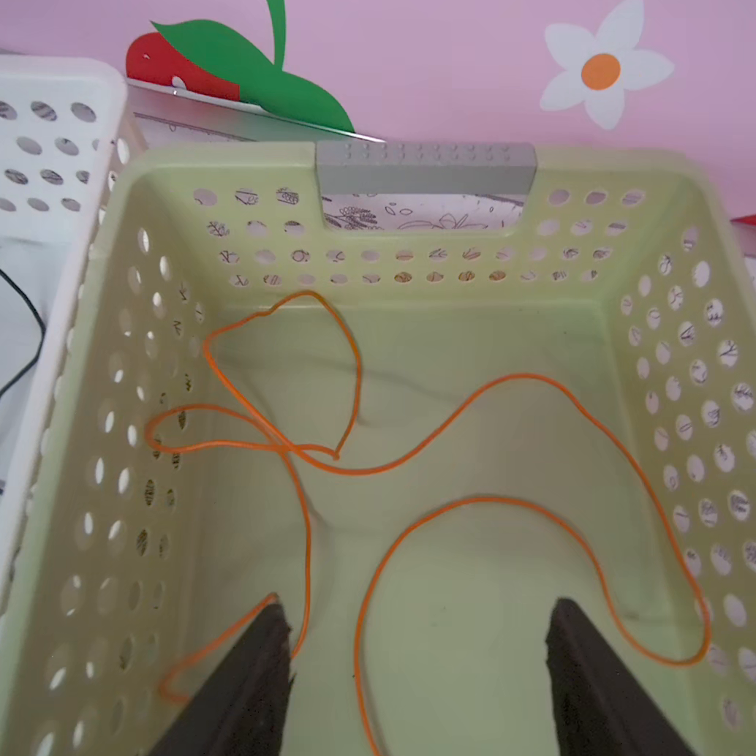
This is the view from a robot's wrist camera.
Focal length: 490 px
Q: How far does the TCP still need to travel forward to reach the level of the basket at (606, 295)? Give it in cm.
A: 16.2
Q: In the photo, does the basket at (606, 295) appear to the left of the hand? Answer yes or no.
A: No.
